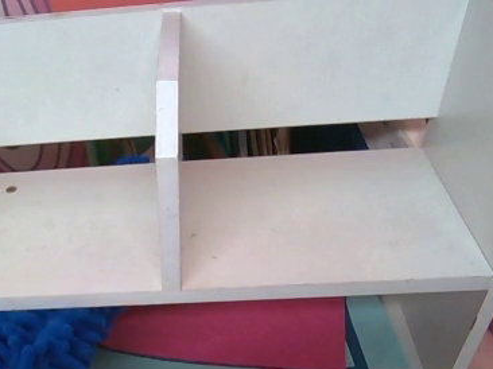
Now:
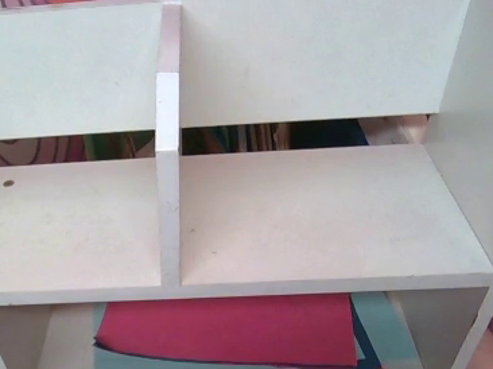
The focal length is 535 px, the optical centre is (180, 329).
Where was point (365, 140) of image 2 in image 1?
[365, 144]
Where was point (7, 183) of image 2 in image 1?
[10, 189]
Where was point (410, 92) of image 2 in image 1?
[408, 96]
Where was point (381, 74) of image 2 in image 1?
[380, 79]
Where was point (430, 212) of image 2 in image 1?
[429, 215]
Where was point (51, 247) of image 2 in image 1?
[53, 252]
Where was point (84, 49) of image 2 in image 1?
[85, 56]
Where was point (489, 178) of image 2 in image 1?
[487, 182]
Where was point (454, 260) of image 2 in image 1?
[453, 264]
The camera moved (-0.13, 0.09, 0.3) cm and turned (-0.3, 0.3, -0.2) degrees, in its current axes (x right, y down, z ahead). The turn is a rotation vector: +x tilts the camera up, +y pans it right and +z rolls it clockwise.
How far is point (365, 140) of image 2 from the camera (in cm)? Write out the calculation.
In image 1: (365, 144)
Lens distortion: small
Without the rotation = (365, 144) rotated by (0.3, -0.3, 0.2) degrees = (363, 142)
Parallax in x = 363 - 365 = -2 px, too small to triangulate
Estimated depth ≈ 45.3 cm
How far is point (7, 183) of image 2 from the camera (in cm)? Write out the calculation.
In image 1: (10, 189)
Lens distortion: small
Without the rotation = (10, 189) rotated by (0.3, -0.3, 0.2) degrees = (7, 185)
Parallax in y = 185 - 183 = 2 px, too small to triangulate
Estimated depth ≈ 40.5 cm
